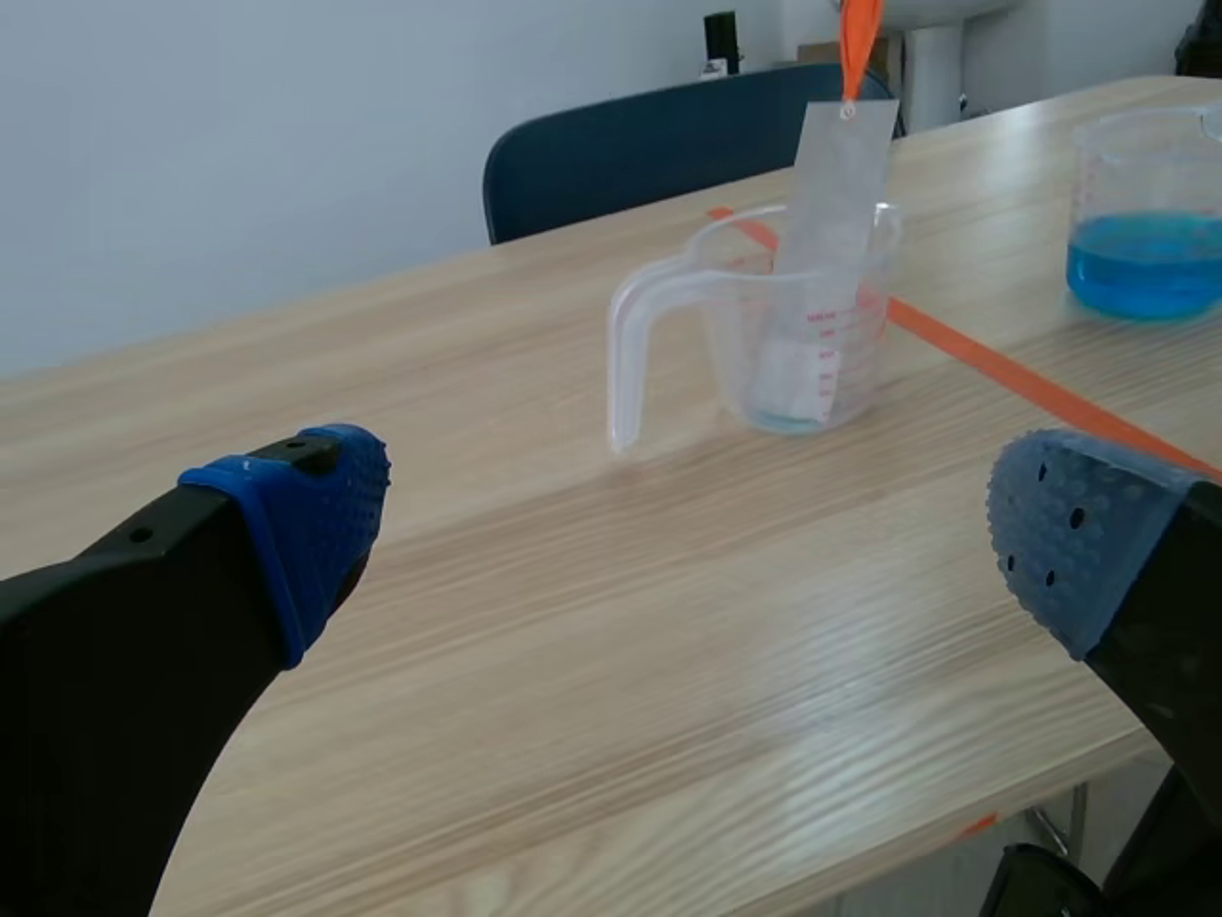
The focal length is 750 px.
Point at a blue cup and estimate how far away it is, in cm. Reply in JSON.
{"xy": [1150, 237], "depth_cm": 36.8}
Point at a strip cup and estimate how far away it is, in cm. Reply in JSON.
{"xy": [793, 316], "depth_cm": 30.5}
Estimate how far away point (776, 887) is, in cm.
19.3
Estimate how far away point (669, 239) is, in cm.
61.3
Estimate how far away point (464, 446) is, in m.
0.40
